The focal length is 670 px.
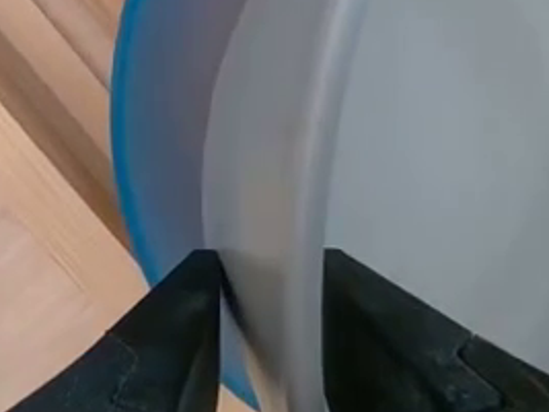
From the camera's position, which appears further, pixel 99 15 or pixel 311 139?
pixel 99 15

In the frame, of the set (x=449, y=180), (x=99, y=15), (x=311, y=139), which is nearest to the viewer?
(x=311, y=139)

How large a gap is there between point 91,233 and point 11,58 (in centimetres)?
6.4

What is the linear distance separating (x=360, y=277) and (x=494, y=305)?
0.082m

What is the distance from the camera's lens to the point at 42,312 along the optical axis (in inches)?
9.20

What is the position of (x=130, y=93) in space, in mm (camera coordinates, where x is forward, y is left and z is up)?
(144, 32, 25)

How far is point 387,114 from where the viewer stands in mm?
150

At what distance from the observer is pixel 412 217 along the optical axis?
0.516ft

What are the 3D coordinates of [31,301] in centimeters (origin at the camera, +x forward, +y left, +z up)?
(23.2, 8.7, -3.4)

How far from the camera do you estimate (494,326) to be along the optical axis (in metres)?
0.163

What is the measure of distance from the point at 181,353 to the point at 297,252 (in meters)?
0.017

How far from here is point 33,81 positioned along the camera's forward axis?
213mm

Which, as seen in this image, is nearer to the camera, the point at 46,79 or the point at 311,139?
the point at 311,139

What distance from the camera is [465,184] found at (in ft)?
0.528

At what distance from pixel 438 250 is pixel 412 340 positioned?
9.0 centimetres

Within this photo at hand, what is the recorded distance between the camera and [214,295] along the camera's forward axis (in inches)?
3.45

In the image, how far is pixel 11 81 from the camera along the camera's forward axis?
21.1 centimetres

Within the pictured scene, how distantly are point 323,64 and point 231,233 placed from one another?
0.127 feet

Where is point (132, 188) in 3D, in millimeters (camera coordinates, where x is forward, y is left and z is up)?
(151, 33, 4)

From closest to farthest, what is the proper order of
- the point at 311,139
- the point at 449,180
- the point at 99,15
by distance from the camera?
the point at 311,139 → the point at 449,180 → the point at 99,15

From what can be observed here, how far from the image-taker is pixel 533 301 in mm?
166

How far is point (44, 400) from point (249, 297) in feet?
0.116

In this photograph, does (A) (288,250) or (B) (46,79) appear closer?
(A) (288,250)
